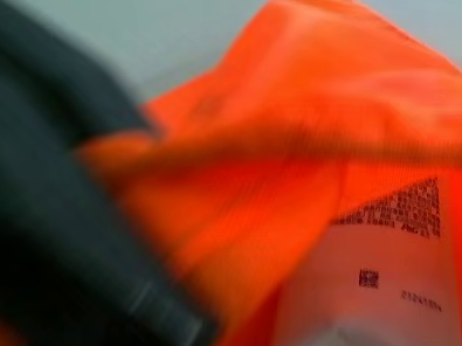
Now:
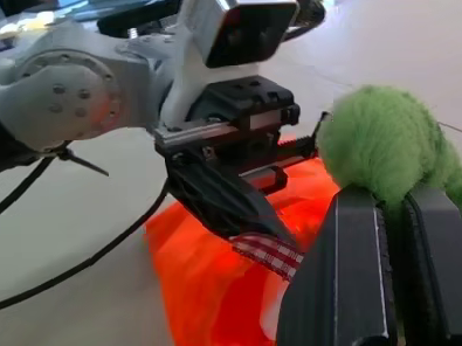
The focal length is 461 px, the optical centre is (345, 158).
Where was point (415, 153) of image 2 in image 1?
moved
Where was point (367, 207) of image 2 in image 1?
on the gripper
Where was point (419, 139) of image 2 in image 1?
moved
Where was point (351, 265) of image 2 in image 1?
on the gripper
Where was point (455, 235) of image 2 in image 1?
on the gripper
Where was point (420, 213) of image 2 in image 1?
on the gripper
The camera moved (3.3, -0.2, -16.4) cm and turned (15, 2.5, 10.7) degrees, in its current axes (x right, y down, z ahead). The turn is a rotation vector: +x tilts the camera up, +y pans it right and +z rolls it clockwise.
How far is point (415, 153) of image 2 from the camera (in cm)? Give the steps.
Same point in image 1: it moved, so can't triangulate
Depth ~ 9.5 cm
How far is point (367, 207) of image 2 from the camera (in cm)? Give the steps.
Same point in image 1: it moves with the camera, so can't triangulate
Depth ~ 8.1 cm
